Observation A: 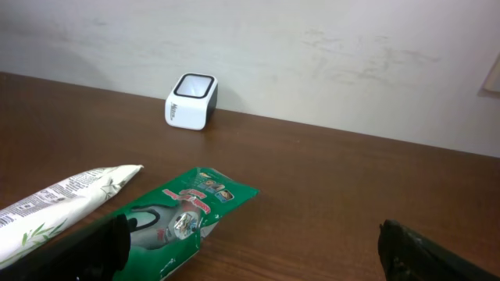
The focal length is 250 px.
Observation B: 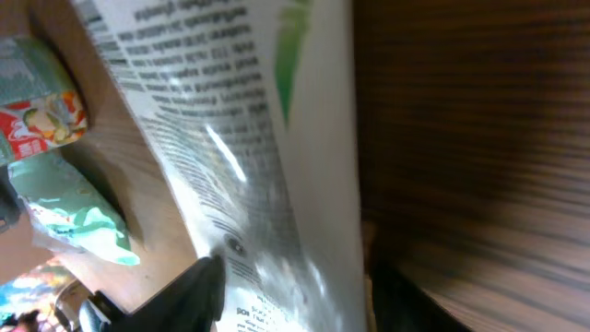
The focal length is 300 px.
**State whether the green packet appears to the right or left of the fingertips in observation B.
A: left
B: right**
A

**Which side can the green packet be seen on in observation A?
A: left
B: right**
A

